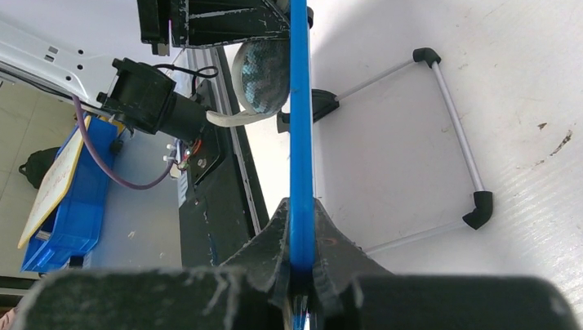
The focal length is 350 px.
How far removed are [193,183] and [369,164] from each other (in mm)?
279

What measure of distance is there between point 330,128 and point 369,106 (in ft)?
0.148

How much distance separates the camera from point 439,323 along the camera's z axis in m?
0.031

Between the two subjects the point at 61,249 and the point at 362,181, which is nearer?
the point at 362,181

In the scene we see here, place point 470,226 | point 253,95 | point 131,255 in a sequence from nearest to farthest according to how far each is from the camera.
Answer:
point 470,226, point 253,95, point 131,255

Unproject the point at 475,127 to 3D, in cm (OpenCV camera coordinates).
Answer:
(12.7, -2.6, 23.7)

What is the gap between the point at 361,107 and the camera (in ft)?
1.051

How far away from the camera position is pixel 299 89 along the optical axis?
4.55 inches

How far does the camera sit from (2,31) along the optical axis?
1.314 feet

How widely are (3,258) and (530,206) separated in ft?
7.435

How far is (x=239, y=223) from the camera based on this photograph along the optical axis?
386 mm

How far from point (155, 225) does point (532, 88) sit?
1.654 feet

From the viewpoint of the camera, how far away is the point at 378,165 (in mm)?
285

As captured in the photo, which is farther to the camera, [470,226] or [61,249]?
[61,249]

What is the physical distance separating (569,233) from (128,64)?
19.01 inches

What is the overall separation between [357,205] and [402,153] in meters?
0.056

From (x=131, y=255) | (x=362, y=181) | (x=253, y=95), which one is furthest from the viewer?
(x=131, y=255)

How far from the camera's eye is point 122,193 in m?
0.697

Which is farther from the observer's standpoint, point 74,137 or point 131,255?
point 74,137

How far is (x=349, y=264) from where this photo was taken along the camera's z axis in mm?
80

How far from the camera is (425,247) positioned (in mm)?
233

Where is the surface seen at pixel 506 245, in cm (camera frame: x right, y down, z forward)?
(12.6, 4.7, 20.0)

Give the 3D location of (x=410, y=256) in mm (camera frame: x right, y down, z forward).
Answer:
(82, 63, 240)
